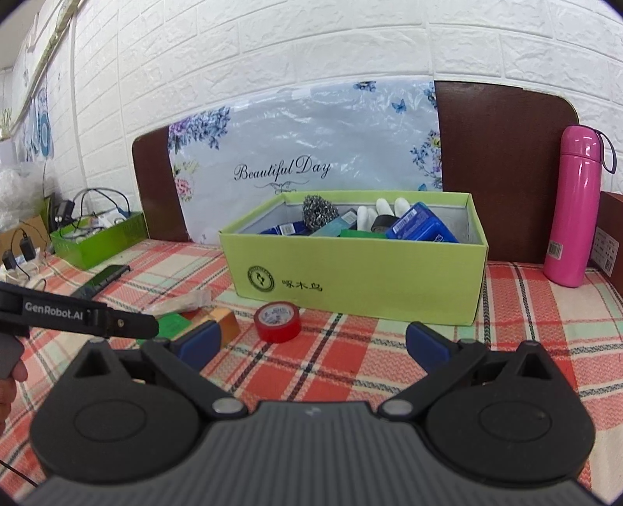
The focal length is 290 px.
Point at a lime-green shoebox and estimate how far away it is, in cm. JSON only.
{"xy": [427, 281], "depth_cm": 24.6}
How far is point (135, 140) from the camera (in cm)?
56.1
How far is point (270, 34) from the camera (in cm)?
37.1
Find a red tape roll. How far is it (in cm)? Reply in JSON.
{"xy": [277, 320], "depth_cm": 28.1}
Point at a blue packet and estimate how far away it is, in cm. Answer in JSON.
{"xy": [418, 224], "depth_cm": 26.2}
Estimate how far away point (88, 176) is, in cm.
73.6
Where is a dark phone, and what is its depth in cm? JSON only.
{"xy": [111, 273], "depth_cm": 46.1}
